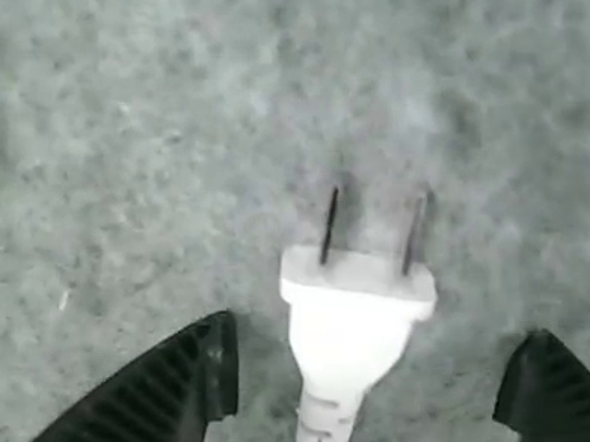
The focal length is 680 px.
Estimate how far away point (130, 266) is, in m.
0.120
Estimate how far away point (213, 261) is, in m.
0.120
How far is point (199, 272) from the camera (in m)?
0.121
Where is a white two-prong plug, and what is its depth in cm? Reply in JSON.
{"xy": [356, 303], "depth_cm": 11.5}
